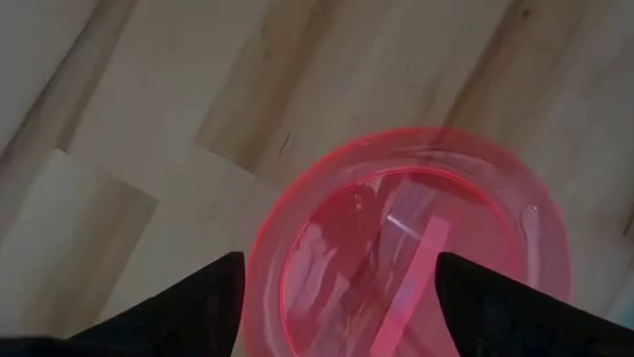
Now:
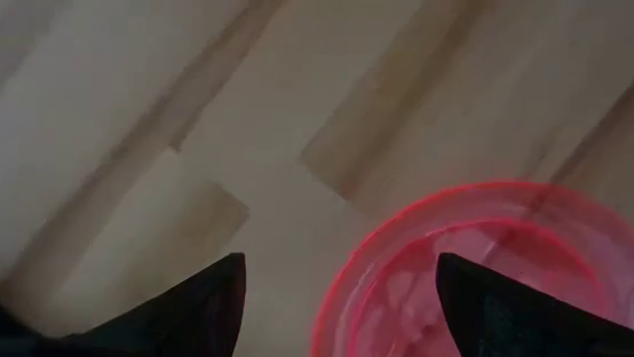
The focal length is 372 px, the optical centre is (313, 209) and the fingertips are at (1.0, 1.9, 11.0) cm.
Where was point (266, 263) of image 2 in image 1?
[180, 247]
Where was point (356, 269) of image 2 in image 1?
[272, 235]
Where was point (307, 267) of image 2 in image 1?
[224, 243]
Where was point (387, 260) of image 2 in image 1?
[301, 221]
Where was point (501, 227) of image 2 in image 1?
[404, 173]
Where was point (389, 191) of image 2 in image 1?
[292, 156]
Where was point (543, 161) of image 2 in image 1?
[432, 107]
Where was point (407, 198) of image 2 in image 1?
[311, 159]
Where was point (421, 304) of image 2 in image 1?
[341, 255]
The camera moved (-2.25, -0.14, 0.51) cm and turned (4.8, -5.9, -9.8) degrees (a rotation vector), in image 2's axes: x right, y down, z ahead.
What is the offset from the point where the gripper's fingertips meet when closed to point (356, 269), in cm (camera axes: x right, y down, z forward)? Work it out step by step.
Match in image 1: (272, 235)
Lens distortion: small
Corrected for the turn = (272, 235) rotated by (-4.8, 5.9, 9.8) degrees = (304, 262)
Shift in x = 304 - 356 = -52 px
Pixels from centre = 304 - 313 = -9 px
Depth = (focal length × move right - pixels from centre × move ahead) / shift = (372 × (-2.25) - (-9) × 0.51) / (-52) = (-837 - (-4.59)) / (-52) = -832.41 / (-52) = 16.0 cm
Right of the camera = (x - centre x) × depth / focal length = (356 - 313) × 16.0 / 372 = 1.8 cm
Down from the camera = (y - centre y) × depth / focal length = (269 - 209) × 16.0 / 372 = 2.6 cm
Offset = (right, down, depth) - fingertips = (1.8, 2.6, 16.0) - (1.0, 1.9, 11.0) = (0.8, 0.7, 5.0) cm
Between the fingers? no
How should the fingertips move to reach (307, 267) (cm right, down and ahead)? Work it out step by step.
Match in image 1: (224, 243)
Lens distortion: small
Corrected for the turn = (224, 243) rotated by (-4.8, 5.9, 9.8) degrees = (256, 261)
Shift in x = 256 - 307 = -51 px
Pixels from centre = 256 - 313 = -57 px
Depth = (focal length × move right - pixels from centre × move ahead) / shift = (372 × (-2.25) - (-57) × 0.51) / (-51) = (-837 - (-29.07)) / (-51) = -807.93 / (-51) = 15.8 cm
Right of the camera = (x - centre x) × depth / focal length = (307 - 313) × 15.8 / 372 = -0.3 cm
Down from the camera = (y - centre y) × depth / focal length = (267 - 209) × 15.8 / 372 = 2.5 cm
Offset = (right, down, depth) - fingertips = (-0.3, 2.5, 15.8) - (1.0, 1.9, 11.0) = (-1.3, 0.6, 4.8) cm
Between the fingers? no
